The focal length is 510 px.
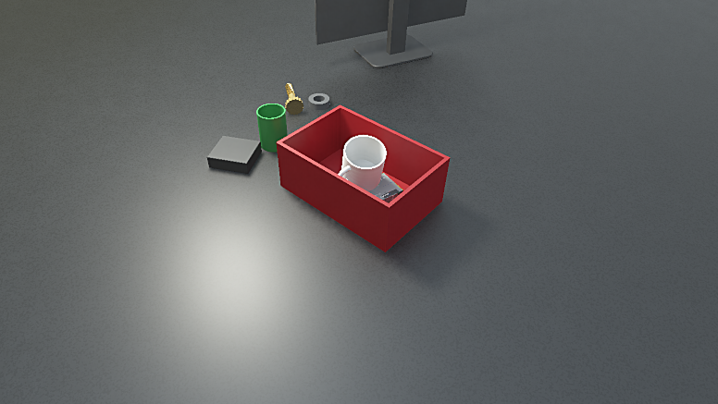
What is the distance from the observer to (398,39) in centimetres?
158.5

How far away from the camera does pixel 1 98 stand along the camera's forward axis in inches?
54.61

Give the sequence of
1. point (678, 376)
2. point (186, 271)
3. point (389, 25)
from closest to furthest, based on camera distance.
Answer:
point (678, 376)
point (186, 271)
point (389, 25)

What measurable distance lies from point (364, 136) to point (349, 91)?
443 mm

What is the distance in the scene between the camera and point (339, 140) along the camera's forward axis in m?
1.221

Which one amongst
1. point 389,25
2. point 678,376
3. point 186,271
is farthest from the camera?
point 389,25

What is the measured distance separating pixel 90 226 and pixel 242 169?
339mm

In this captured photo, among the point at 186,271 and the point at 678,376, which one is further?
the point at 186,271

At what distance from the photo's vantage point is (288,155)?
105.3 centimetres

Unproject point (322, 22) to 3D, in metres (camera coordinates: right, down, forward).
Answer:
(-0.107, -0.520, 1.460)

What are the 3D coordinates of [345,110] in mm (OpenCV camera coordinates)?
(-31, -209, 1157)

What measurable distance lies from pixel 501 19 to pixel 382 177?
1.065 metres

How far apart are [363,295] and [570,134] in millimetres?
748

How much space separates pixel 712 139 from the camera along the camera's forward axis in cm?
131.4

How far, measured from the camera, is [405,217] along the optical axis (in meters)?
0.996

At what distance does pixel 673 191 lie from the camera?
3.791 feet

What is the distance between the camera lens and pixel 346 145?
103.6cm

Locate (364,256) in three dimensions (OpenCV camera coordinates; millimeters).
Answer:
(9, 106, 988)

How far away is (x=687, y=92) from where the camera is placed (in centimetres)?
148.6

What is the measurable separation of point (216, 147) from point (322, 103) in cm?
32.9

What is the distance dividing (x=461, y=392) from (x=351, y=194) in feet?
1.307

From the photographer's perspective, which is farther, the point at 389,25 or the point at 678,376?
the point at 389,25
